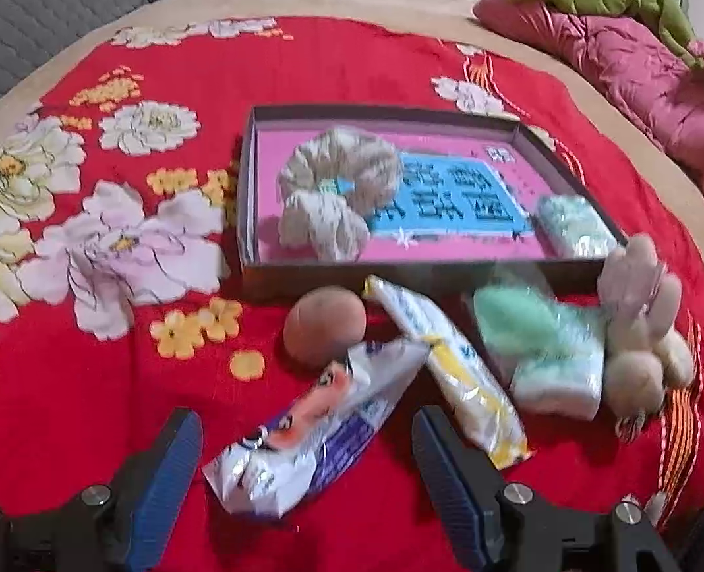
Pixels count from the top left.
Is the spot at (281,327) at a shallower depth than the spot at (111,472)? -> No
Is the spot at (513,70) at a shallower depth than the spot at (137,139)? -> No
Is the spot at (499,193) at a shallower depth than the spot at (102,15)? -> Yes
Can you tell how far the spot at (190,377) is from the camera? In centimeters, please. Answer in a sentence. -> The camera depth at the spot at (190,377) is 18.6 centimetres.
What's the straight distance from the spot at (111,472) over to the spot at (102,15)? In centimeters, please. Answer in a sentence. -> The real-world distance between the spot at (111,472) and the spot at (102,15) is approximately 107.0 centimetres.
